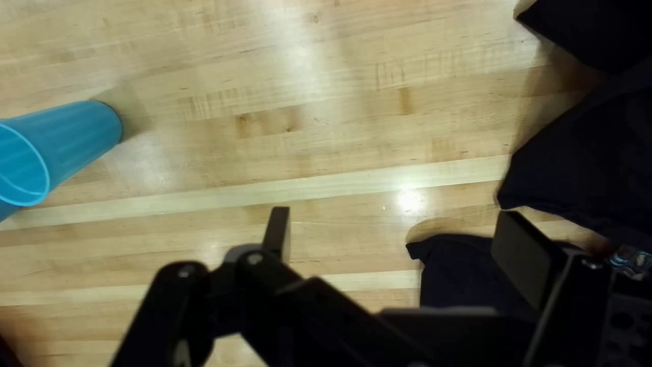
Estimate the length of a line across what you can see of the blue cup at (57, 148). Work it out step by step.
True size ≈ 6.5 cm
Endpoints: (48, 109), (65, 179)
Apparent size = √((65 − 48)² + (179 − 109)²) = 72 px
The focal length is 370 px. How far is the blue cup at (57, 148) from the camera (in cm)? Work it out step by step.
Distance = focal length × true size ÷ apparent size = 370 × 6.5 ÷ 72 = 33.4 cm
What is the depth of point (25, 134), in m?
0.29
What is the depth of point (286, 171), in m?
0.40
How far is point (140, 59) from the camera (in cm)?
37.0
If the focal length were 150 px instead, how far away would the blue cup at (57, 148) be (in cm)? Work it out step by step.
Distance = focal length × true size ÷ apparent size = 150 × 6.5 ÷ 72 = 13.5 cm
